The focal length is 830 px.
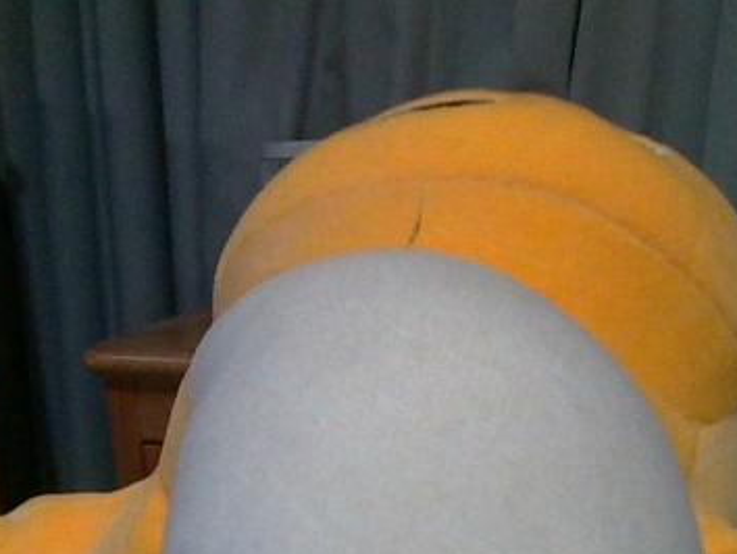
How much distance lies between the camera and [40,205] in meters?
1.336

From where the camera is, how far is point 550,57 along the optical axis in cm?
95.8

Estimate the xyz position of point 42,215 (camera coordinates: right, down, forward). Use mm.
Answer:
(-524, -97, 1336)

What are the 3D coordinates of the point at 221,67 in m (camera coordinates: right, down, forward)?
(-0.193, -0.271, 1.117)

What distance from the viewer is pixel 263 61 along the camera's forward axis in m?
1.088

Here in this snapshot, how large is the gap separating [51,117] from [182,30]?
11.01 inches

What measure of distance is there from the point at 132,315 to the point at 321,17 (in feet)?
1.612

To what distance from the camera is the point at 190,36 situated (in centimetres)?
114.4

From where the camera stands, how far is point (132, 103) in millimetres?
1197

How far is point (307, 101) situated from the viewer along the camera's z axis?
3.564 ft

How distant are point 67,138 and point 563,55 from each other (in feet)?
2.441

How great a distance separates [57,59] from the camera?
49.74 inches

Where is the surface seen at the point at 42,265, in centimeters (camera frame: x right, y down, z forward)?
(-52.6, -1.8, 133.3)

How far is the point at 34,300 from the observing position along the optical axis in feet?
4.398

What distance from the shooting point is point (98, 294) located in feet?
4.290
